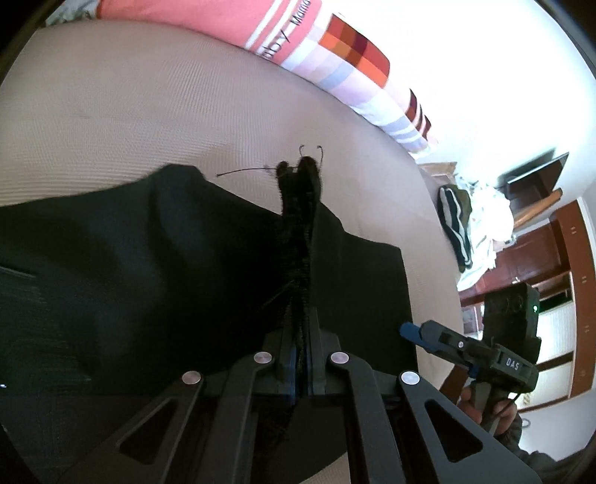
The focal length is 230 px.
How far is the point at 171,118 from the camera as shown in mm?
157

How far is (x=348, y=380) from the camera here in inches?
2.71

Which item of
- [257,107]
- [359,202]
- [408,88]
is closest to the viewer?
[257,107]

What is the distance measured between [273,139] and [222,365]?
8.91 inches

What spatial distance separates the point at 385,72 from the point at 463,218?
0.69m

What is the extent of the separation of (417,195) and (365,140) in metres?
0.22

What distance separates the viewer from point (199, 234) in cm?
13.5

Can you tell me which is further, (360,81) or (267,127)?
(360,81)

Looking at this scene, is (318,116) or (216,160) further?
(318,116)

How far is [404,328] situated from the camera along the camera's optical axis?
215mm

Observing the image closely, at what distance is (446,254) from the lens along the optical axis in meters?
0.55

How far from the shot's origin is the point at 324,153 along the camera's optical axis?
28.9 cm

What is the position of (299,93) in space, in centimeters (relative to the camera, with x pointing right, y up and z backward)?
(0.1, 26.0, -31.1)

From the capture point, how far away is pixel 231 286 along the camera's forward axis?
14.3cm

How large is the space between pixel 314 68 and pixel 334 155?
7.04 inches

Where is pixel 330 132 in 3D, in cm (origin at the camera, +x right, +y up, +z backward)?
(5.1, 18.8, -32.4)

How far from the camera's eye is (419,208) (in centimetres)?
48.8

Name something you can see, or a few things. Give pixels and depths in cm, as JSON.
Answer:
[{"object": "ridge", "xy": [298, 209], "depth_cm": 13.6}, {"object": "beige mattress", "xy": [149, 112], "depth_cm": 14.3}]
